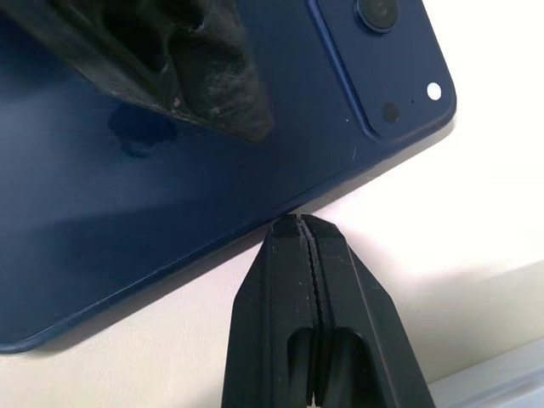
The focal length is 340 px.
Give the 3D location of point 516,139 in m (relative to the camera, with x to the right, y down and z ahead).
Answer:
(0.095, -0.024, 0.126)

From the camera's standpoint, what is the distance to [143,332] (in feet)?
0.294

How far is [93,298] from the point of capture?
8.4 cm

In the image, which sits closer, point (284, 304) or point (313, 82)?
point (284, 304)

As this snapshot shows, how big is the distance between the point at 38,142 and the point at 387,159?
0.101 metres

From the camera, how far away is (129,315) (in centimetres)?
9.0

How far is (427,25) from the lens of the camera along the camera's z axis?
0.377ft

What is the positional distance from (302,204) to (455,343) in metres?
0.067

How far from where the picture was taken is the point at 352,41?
0.110 m

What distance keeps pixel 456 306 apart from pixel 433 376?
0.078 ft

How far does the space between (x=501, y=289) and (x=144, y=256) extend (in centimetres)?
11.6

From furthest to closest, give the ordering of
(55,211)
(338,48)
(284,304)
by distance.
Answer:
1. (338,48)
2. (55,211)
3. (284,304)

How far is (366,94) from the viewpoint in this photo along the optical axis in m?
0.109

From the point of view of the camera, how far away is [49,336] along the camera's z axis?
8.3cm

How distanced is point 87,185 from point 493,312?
0.130 meters

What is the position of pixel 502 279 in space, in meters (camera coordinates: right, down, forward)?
(0.081, 0.026, 0.115)

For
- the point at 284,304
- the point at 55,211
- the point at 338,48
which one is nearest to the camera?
the point at 284,304

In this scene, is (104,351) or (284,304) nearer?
(284,304)

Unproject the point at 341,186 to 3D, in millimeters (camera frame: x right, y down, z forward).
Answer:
(24, -6, 109)

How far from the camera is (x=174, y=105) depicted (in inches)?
2.44

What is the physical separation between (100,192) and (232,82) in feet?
0.145

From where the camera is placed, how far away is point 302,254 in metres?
0.073
